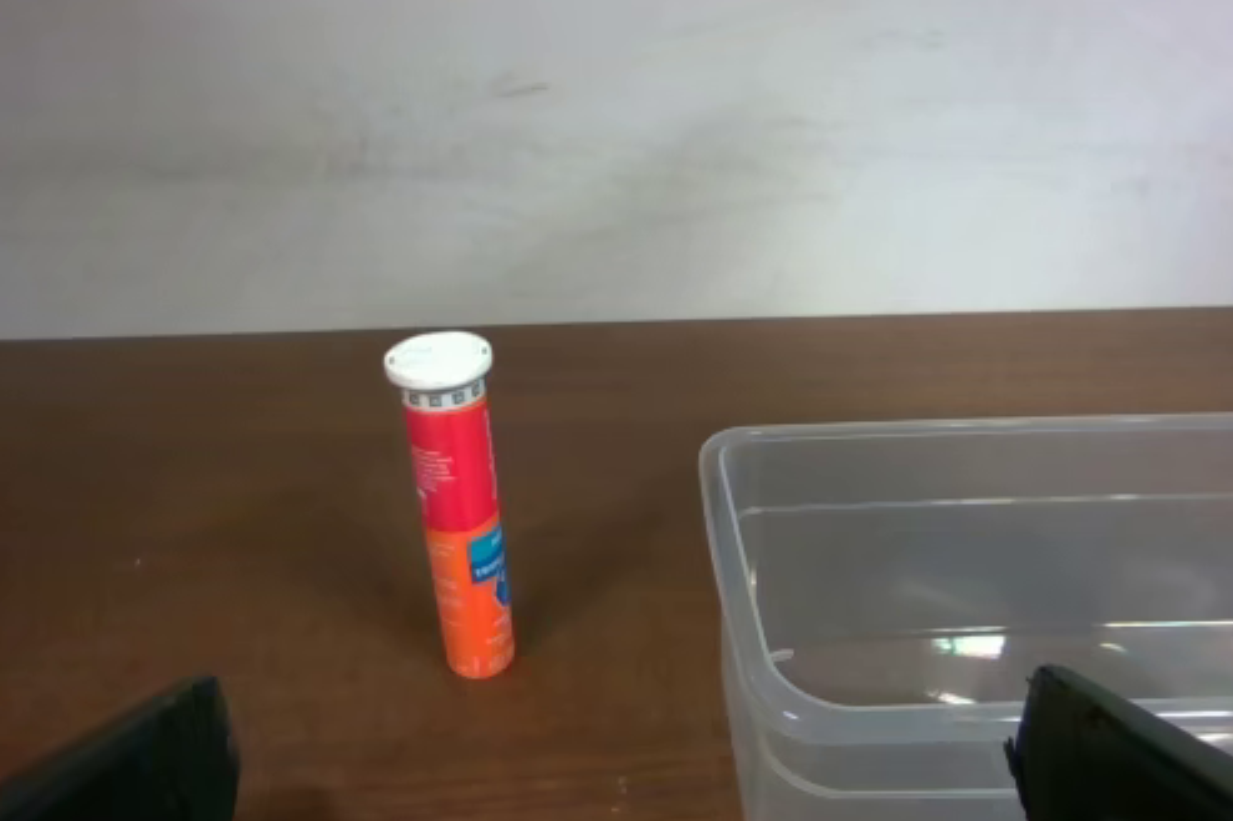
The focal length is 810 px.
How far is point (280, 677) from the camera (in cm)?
32.6
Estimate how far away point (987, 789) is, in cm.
20.2
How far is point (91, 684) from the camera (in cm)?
32.2
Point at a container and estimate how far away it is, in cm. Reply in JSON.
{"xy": [1184, 555], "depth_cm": 33.1}
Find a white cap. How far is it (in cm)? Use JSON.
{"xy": [435, 363], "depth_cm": 26.3}
